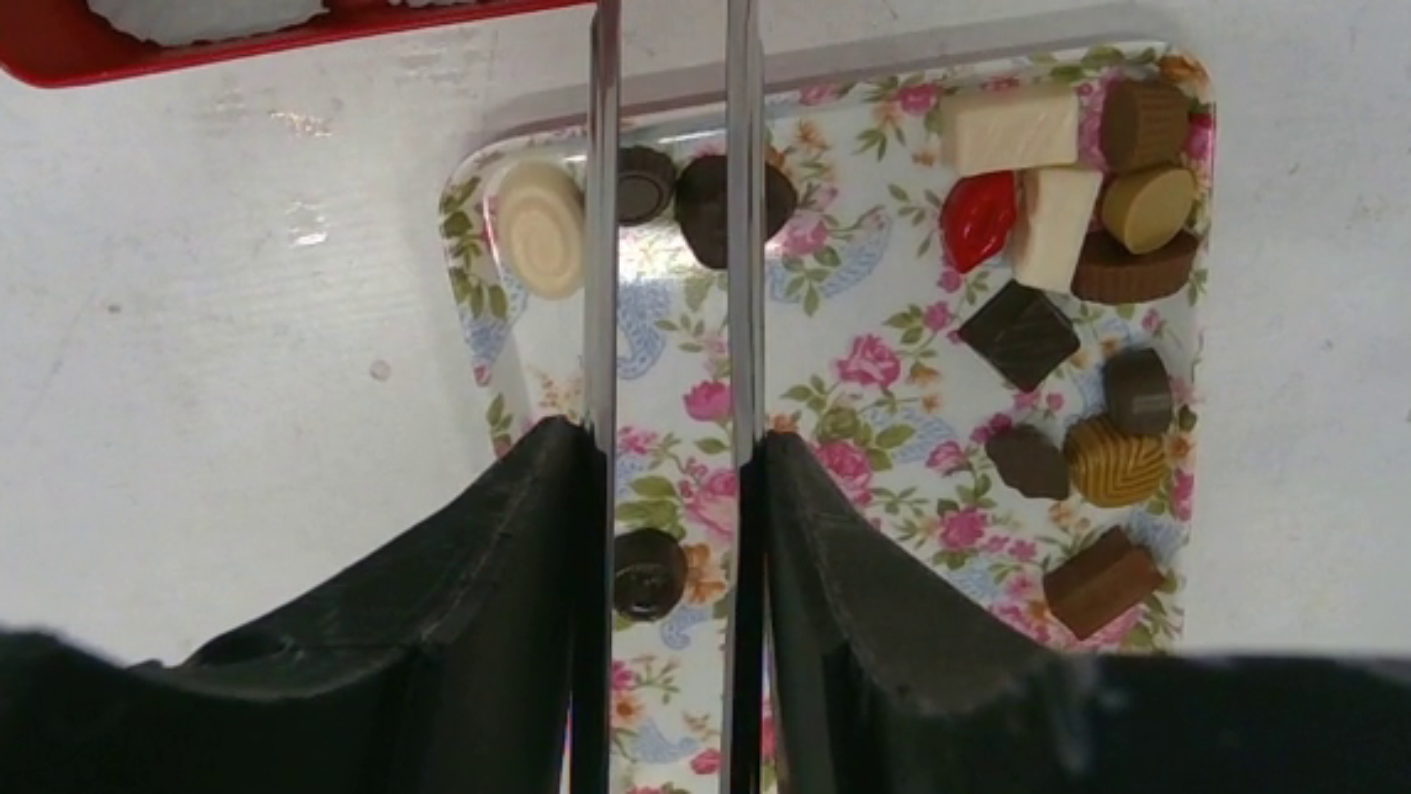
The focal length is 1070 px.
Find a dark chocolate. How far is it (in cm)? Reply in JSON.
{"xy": [1017, 334], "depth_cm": 30.9}
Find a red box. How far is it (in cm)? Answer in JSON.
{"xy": [50, 43], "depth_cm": 23.0}
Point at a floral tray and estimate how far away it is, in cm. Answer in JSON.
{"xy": [879, 383], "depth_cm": 33.1}
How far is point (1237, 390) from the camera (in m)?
0.347
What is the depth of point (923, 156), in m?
0.301
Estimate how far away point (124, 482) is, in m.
0.330
